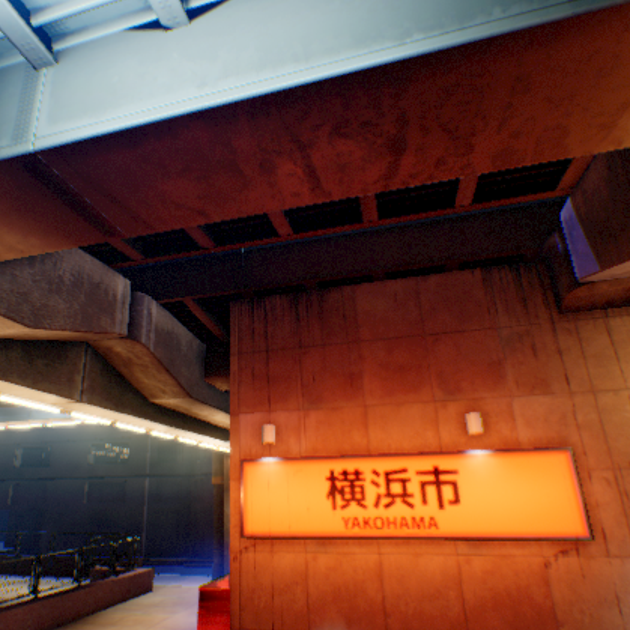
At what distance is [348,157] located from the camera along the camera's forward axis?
18.9ft

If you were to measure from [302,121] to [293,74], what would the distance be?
515mm

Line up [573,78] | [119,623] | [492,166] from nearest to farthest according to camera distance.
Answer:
[573,78] < [492,166] < [119,623]

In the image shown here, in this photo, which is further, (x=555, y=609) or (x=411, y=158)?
(x=555, y=609)

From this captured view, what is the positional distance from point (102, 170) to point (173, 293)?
781 cm

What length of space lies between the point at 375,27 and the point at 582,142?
9.35 feet

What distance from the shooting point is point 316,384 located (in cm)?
1151

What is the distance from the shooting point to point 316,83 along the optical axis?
469 cm

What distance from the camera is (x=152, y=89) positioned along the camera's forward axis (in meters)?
5.04

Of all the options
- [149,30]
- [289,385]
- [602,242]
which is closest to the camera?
[149,30]

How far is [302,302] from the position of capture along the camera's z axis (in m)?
12.3

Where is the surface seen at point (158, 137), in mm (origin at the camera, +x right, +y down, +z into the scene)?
(-1743, -1956, 5124)

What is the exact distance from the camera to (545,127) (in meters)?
5.64

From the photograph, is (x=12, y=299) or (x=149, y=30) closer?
(x=149, y=30)

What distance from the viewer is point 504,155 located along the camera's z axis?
6040mm

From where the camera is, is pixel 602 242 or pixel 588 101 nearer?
pixel 588 101

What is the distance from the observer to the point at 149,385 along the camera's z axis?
1391 cm

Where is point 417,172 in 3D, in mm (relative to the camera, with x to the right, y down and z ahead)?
(1217, -1766, 6181)

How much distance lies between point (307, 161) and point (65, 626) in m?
17.1

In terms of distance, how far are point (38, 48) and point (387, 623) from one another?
1118cm

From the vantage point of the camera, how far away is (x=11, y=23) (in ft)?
16.2

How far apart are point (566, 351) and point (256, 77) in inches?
352

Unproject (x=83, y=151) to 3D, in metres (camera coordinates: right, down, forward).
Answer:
(-2.66, -1.87, 5.19)
